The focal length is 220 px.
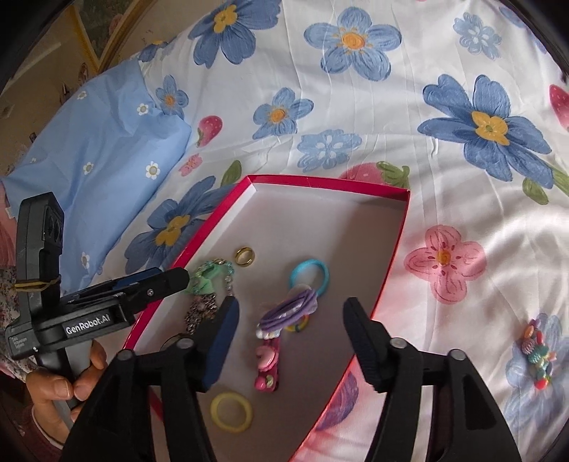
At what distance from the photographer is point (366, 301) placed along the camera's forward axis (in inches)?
6.26

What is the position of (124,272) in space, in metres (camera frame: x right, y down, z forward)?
(-0.333, 0.060, 0.351)

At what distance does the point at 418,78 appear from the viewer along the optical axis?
259 millimetres

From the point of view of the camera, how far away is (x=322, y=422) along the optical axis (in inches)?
4.49

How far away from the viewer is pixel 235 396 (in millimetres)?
141

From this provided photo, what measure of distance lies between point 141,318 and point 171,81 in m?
0.661

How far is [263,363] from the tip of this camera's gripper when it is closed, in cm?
5.8

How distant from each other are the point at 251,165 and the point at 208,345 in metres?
0.370

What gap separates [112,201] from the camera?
0.443 meters

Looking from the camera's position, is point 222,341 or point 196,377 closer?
point 196,377

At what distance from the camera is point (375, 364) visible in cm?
6.7

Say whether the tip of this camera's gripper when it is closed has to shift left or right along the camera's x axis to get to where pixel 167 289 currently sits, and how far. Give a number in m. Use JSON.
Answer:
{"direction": "left", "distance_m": 0.092}

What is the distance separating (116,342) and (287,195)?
0.357 m

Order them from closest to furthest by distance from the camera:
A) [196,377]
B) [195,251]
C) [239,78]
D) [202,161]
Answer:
[196,377] < [195,251] < [239,78] < [202,161]

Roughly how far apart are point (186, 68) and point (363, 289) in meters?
0.670

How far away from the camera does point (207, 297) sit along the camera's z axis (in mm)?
213

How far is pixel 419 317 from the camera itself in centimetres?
14.4

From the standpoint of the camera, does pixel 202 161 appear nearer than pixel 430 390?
No

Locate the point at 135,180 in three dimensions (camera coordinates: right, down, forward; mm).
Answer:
(-420, -172, 476)

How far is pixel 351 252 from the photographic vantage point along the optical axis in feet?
0.627

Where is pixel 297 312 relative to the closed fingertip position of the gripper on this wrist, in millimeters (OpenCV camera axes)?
(5, 12, 20)

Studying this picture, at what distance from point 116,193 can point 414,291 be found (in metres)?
0.666

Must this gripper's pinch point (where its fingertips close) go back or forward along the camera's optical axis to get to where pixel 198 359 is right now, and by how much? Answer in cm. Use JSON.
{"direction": "back", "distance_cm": 6.0}

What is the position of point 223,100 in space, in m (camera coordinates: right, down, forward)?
(-0.166, -0.366, 0.454)

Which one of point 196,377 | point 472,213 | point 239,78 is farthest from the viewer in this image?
point 239,78

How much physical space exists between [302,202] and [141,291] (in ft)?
0.630

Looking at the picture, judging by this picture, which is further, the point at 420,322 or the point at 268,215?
the point at 268,215
